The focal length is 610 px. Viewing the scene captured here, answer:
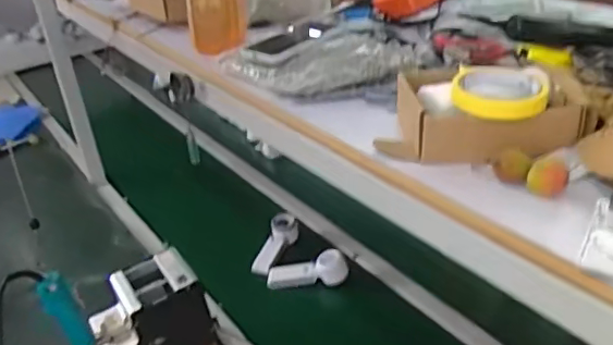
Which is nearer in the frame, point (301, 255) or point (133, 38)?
point (133, 38)

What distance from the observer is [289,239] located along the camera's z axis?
4.575ft

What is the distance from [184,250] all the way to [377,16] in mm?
806

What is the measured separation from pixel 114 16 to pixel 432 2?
59.1 cm

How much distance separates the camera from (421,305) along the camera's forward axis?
1246mm

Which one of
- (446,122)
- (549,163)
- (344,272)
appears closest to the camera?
(549,163)

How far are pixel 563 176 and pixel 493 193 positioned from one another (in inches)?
2.87

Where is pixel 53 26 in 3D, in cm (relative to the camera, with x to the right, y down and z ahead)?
(-60.7, -35.2, 149.4)

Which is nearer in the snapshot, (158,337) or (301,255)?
(158,337)

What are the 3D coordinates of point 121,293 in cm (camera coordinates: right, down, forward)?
(-30.6, 20.0, 103.4)

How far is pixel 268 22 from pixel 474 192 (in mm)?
658

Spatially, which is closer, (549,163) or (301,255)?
(549,163)

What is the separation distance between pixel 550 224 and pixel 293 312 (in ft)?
3.25

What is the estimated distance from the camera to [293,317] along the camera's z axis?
1.46 metres

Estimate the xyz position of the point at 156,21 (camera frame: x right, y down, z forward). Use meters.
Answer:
(-0.270, -0.273, 1.108)

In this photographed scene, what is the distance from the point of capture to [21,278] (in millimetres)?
912

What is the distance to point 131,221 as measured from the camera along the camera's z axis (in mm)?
1565

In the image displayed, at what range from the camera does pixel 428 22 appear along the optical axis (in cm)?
103.0

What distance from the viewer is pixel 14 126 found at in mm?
2134

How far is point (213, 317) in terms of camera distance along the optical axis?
109.1 cm

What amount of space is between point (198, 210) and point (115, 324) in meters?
0.64

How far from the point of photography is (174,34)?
3.524ft

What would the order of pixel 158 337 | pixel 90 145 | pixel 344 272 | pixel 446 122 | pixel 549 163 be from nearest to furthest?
pixel 549 163, pixel 446 122, pixel 158 337, pixel 344 272, pixel 90 145
